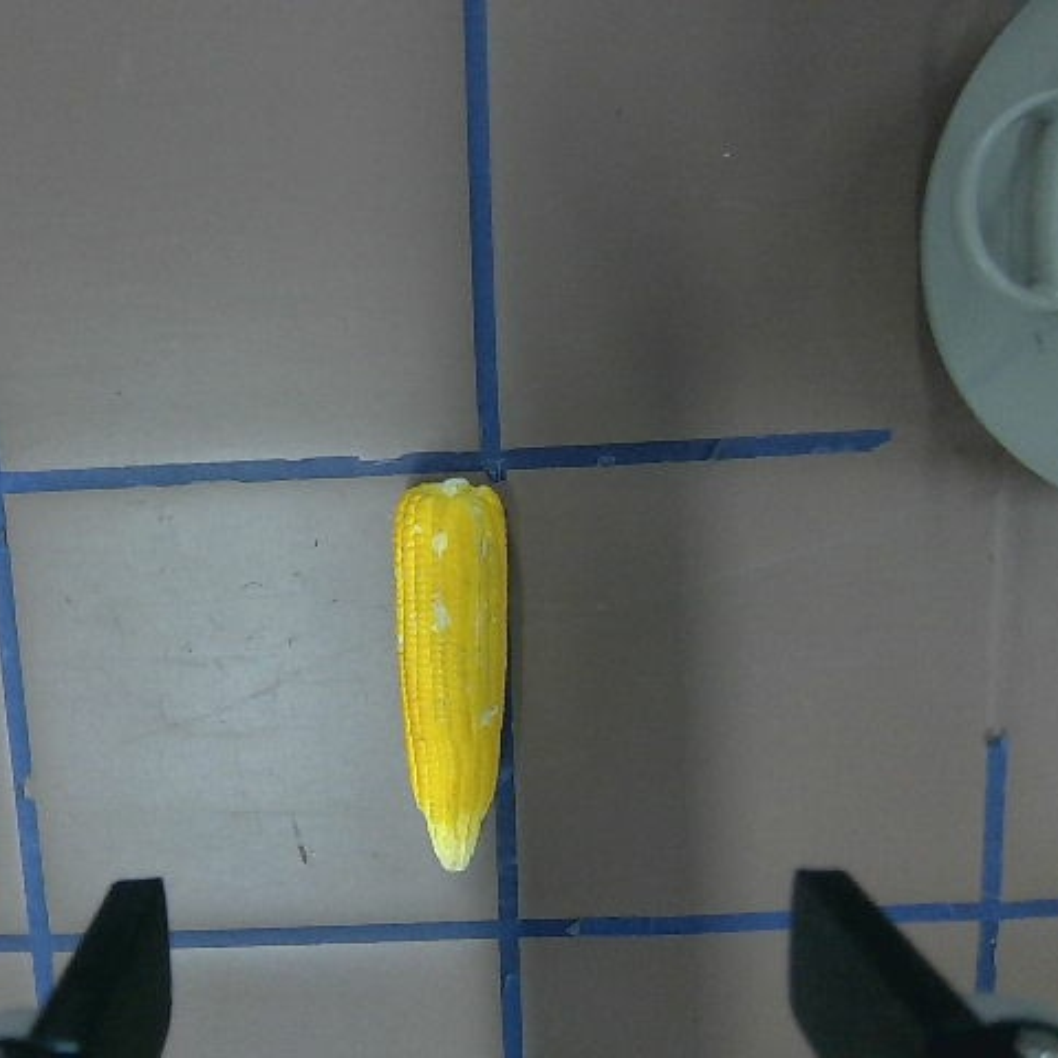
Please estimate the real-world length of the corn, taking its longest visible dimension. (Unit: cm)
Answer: It's about 17.9 cm long.
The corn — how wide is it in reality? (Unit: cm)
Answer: Something like 4.5 cm.
